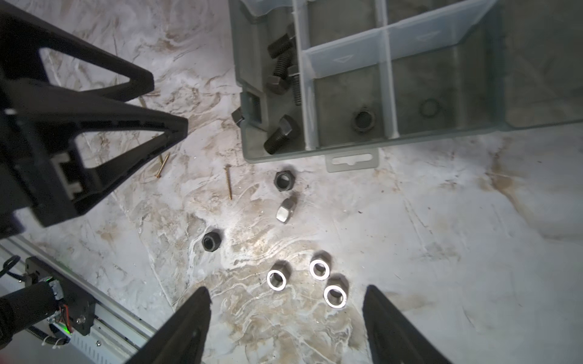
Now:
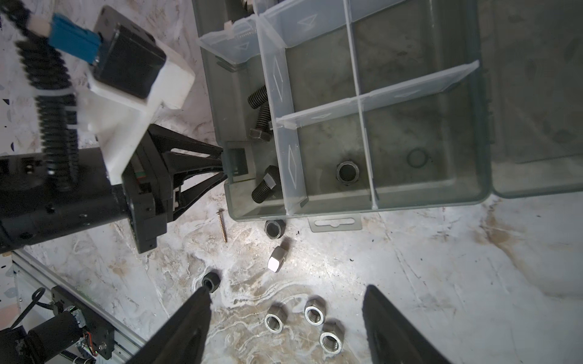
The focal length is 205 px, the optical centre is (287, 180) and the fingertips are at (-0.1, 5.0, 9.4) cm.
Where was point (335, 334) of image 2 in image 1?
[341, 287]
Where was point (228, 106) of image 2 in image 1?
[246, 57]
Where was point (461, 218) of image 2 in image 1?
[468, 166]
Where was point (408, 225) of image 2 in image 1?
[417, 174]
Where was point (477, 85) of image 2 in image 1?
[495, 21]
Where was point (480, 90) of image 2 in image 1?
[498, 25]
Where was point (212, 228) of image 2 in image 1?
[217, 185]
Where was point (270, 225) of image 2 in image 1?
[280, 177]
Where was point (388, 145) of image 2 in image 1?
[403, 96]
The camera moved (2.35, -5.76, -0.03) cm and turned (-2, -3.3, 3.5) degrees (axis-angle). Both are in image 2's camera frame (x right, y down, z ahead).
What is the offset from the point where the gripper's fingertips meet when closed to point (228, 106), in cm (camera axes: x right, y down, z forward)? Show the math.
Match in image 1: (246, 57)
Lens distortion: small
Corrected for the turn = (246, 57) rotated by (2, 3.3, -3.5) degrees = (250, 51)
Disparity in y = 51 − 106 = -55 px
Pixels from centre = 51 − 180 = -129 px
Depth = (focal length × move down − pixels from centre × move ahead) ÷ disparity = (205 × (-5.76) − (-129) × (-0.03)) ÷ (-55) = (-1180.8 − 3.87) ÷ (-55) = -1184.67 ÷ (-55) = 21.5 cm
Right of the camera ≈ -6.2 cm
Down from the camera ≈ -7.3 cm
Offset = (right, down, depth) − fingertips = (-6.2, -7.3, 21.5) − (-0.1, 5.0, 9.4) = (-6.1, -12.3, 12.1) cm
Would closing now pinch that exact spot? no
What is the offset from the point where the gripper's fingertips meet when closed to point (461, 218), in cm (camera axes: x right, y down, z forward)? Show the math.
Match in image 1: (468, 166)
Lens distortion: small
Corrected for the turn = (468, 166) rotated by (2, 3.3, -3.5) degrees = (489, 146)
Disparity in y = 146 − 218 = -72 px
Pixels from centre = 146 − 180 = -34 px
Depth = (focal length × move down − pixels from centre × move ahead) ÷ disparity = (205 × (-5.76) − (-34) × (-0.03)) ÷ (-72) = (-1180.8 − 1.02) ÷ (-72) = -1181.82 ÷ (-72) = 16.4 cm
Right of the camera ≈ 14.0 cm
Down from the camera ≈ 2.9 cm
Offset = (right, down, depth) − fingertips = (14.0, 2.9, 16.4) − (-0.1, 5.0, 9.4) = (14.1, -2.1, 7.0) cm
Would closing now pinch that exact spot? no
